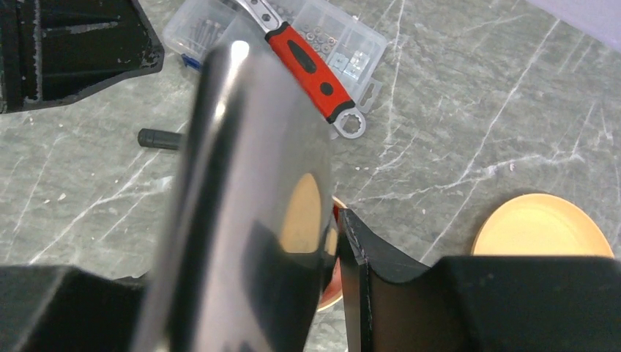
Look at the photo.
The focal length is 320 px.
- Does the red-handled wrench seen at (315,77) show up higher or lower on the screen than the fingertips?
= Higher.
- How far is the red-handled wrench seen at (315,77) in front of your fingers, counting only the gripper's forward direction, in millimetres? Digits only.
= 190
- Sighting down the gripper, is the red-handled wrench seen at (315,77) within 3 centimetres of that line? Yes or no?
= No.
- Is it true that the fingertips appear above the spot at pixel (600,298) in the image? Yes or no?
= Yes.
